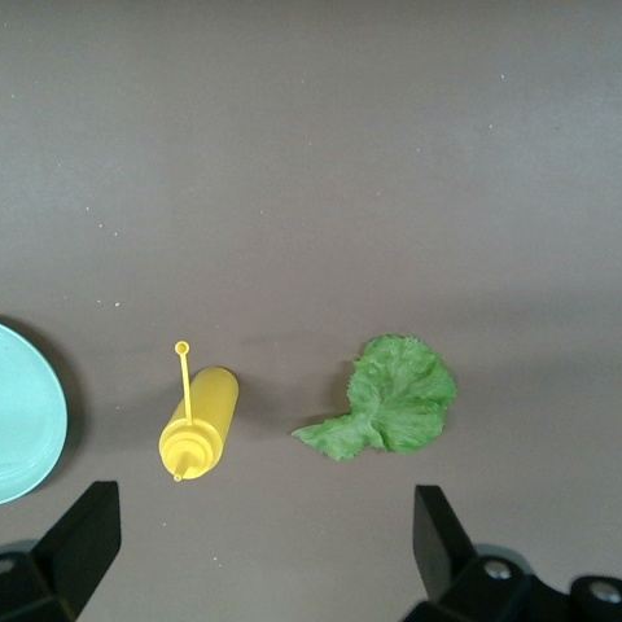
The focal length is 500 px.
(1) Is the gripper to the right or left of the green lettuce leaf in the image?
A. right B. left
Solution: B
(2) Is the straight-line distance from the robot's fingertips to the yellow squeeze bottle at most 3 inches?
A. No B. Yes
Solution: A
